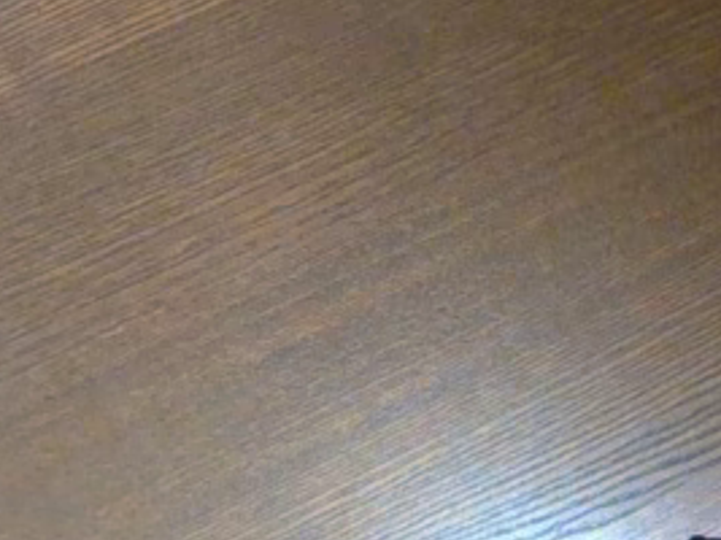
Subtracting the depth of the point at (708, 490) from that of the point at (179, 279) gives -5.6 cm.
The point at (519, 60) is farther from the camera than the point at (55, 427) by 5.7 cm.
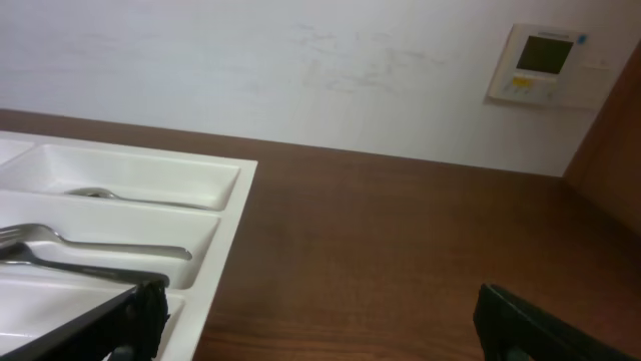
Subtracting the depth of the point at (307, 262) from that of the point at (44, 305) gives -11.8 cm.
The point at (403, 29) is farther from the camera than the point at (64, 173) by 12.0 cm.
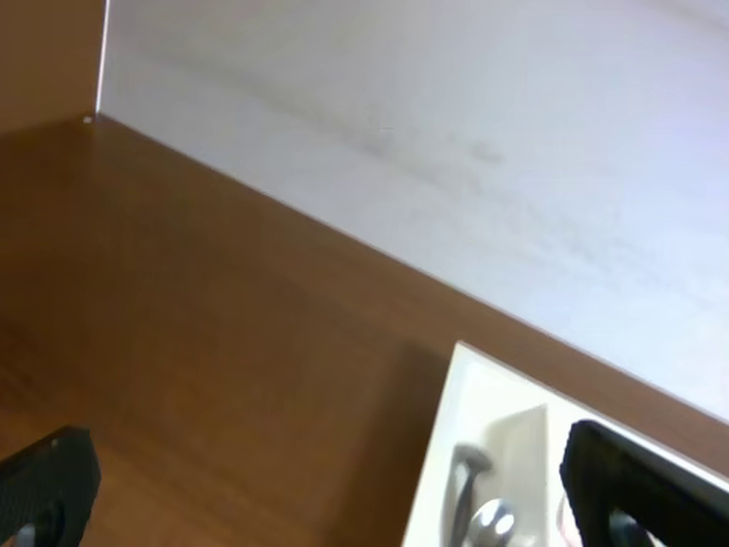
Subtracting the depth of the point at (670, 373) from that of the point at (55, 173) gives -8.6 cm.
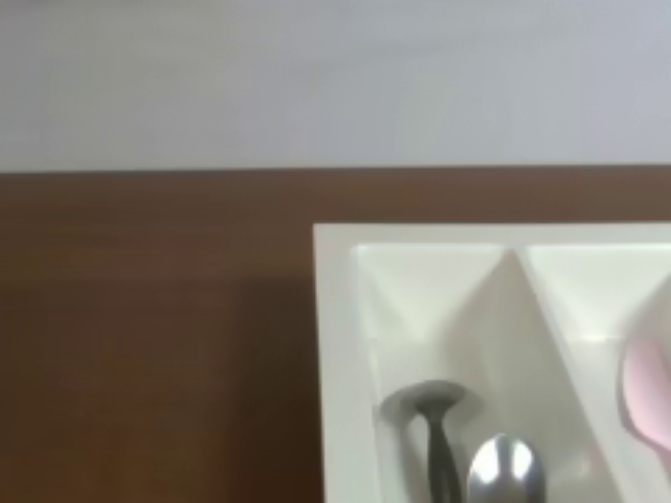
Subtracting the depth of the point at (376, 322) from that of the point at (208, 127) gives 18.0 cm.
